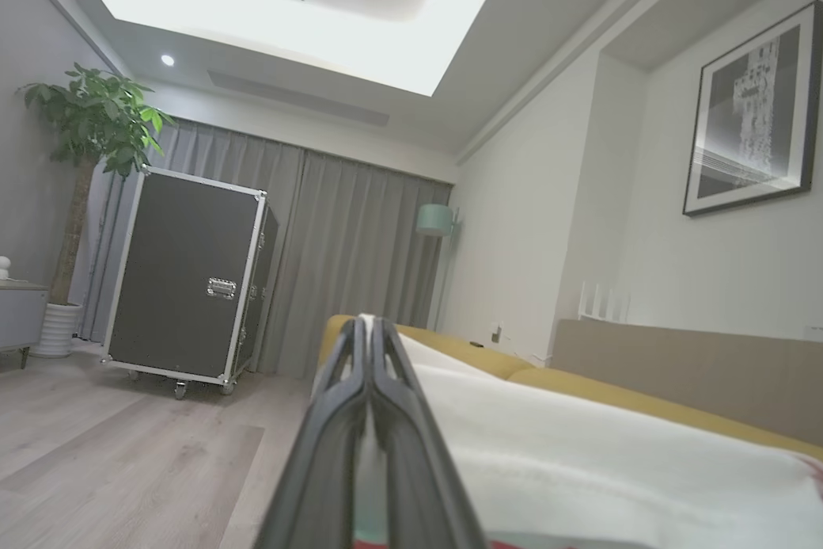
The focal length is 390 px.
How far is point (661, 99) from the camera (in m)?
1.68
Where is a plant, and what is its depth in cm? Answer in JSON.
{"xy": [95, 124], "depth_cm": 240.4}
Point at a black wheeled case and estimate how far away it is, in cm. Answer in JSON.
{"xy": [190, 291], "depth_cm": 222.4}
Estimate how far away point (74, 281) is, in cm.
286.4
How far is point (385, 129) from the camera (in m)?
3.44
